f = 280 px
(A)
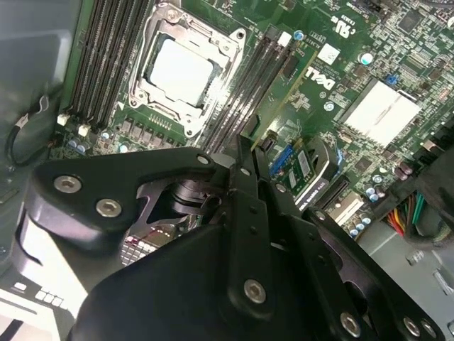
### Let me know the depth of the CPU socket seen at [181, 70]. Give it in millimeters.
226

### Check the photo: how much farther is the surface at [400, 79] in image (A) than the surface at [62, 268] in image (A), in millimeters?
153

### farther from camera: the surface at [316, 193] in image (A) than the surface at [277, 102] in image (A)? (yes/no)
No

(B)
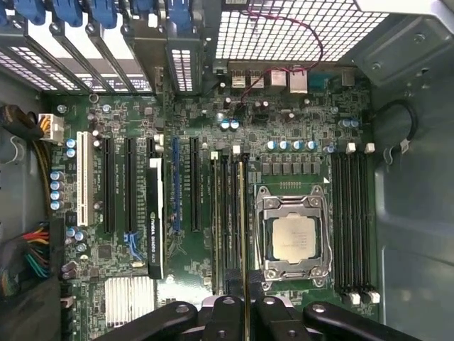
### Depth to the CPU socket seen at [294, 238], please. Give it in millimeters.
275

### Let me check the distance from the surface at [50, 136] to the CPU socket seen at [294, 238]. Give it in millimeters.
242

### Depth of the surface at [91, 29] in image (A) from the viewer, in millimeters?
221

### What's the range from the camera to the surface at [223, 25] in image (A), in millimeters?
212

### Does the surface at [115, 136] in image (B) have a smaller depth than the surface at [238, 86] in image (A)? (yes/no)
No

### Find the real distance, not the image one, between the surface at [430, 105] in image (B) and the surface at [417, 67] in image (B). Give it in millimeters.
37

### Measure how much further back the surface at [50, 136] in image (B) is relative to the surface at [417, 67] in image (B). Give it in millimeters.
37

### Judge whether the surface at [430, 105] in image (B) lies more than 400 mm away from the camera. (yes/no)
No

